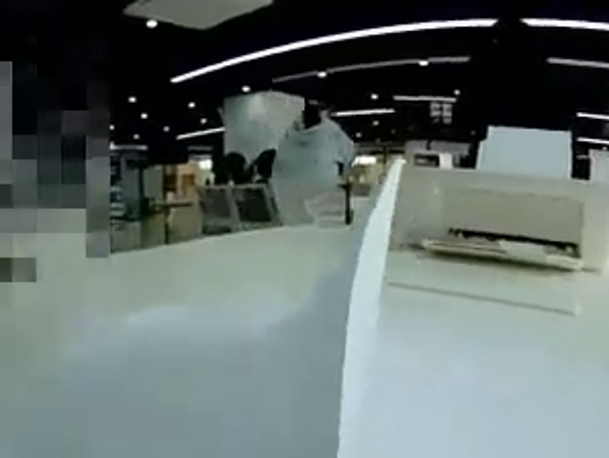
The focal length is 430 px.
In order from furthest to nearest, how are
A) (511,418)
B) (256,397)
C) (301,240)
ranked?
(301,240)
(256,397)
(511,418)

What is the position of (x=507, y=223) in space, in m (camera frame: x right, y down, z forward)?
(0.355, -0.020, 0.699)

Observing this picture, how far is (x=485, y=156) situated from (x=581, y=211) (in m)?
0.38

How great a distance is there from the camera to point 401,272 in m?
0.55

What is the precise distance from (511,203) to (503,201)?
15 millimetres

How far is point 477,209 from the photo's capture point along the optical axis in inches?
28.33

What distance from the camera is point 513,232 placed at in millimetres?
701

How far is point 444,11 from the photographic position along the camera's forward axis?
12.243 ft

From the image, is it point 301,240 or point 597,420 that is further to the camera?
point 301,240

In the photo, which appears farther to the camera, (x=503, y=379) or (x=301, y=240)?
(x=301, y=240)

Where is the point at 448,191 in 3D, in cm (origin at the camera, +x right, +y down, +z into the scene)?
(25.1, -7.3, 73.0)

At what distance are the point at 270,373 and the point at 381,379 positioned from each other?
0.07 meters

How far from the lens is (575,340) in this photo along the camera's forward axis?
29.1cm

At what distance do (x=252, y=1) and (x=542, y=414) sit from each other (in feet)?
11.82

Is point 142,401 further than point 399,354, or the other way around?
point 399,354

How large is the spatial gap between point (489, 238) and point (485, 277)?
0.22 metres

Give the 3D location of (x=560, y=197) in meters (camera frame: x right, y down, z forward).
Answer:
(0.412, -0.069, 0.612)

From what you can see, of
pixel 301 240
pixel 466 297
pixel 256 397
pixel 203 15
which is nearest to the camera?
pixel 256 397

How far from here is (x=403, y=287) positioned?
47.3cm

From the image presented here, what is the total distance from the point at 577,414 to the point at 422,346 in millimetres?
126

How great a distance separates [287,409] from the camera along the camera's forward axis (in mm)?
201

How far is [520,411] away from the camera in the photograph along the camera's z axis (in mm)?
188

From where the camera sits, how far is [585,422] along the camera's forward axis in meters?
0.17
